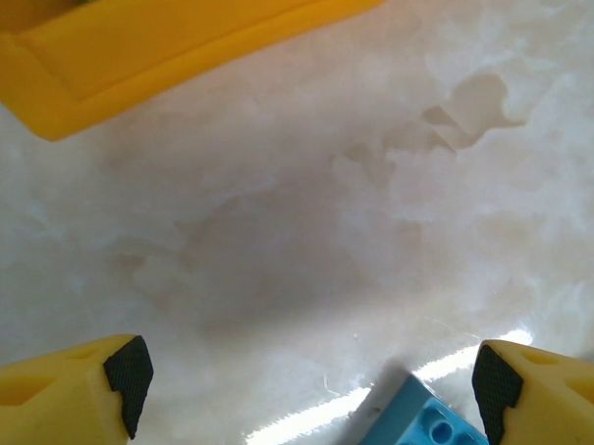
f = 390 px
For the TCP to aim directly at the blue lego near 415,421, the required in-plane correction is 0.037 meters to the right and 0.051 meters down.
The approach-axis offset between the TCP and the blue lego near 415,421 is 0.020 meters.
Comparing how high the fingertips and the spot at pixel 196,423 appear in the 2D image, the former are higher.
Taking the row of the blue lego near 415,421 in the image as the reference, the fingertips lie above it.
